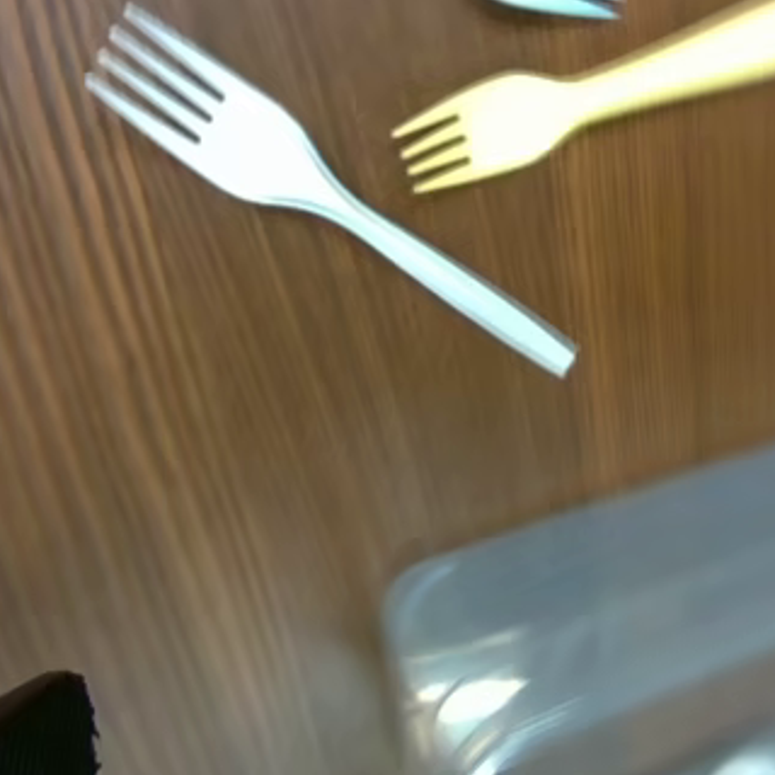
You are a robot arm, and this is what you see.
> Which edge of the photo, right or left, is the yellow fork at [517, 112] nearer to?
Right.
> Imagine wiping the image blank with a sideways stroke beginning at the left border. Does the yellow fork at [517, 112] vanish ahead of the centre point?
No.
> Suppose someone pokes the white plastic fork at [216, 124] so it slides right in the picture; does it go away from the centre or toward the centre of the frame?
Toward the centre.
> If the white plastic fork at [216, 124] slid a bit rightward in the camera's view, would the room between it and the gripper become smaller or larger?
Smaller.
